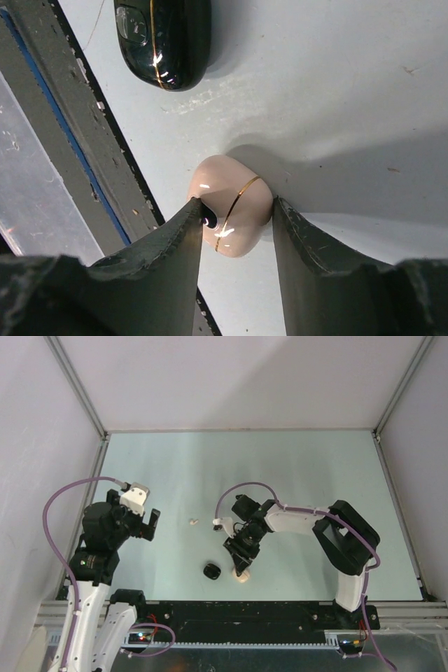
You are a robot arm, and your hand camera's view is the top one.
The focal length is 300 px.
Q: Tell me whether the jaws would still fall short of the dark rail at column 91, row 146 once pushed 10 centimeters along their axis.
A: No
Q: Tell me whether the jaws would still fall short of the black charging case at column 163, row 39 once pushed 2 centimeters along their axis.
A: Yes
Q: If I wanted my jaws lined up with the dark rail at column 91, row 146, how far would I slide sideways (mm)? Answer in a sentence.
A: The TCP must translate sideways to align with the dark rail at column 91, row 146, by 113 millimeters to the left.
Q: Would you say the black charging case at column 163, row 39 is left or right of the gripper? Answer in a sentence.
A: To bring the tool in line with the black charging case at column 163, row 39, nudge it left.
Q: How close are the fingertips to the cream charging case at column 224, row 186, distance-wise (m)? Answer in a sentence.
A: Measured at the fingertips, my distance to the cream charging case at column 224, row 186 is 0.014 meters.
